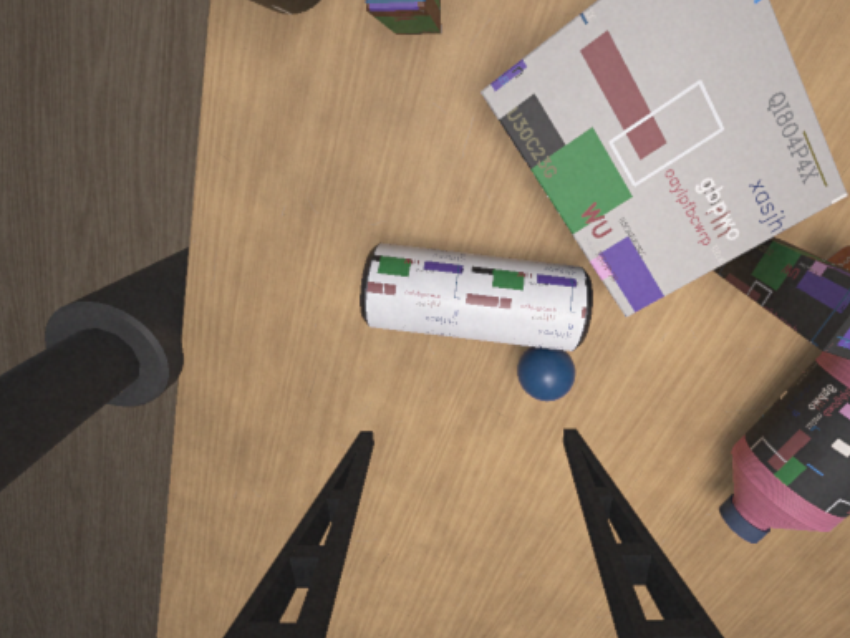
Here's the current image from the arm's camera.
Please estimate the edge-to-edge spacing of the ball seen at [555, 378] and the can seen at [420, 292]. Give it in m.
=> 0.007
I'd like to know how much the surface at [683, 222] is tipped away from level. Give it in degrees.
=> 0
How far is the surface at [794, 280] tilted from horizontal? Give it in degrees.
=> 90
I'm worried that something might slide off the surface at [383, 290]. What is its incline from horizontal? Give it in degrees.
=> 18
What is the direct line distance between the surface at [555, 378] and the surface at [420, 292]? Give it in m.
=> 0.106
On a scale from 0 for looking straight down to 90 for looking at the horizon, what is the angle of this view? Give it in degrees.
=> 29
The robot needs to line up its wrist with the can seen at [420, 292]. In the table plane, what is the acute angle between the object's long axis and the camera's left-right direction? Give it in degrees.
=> 4
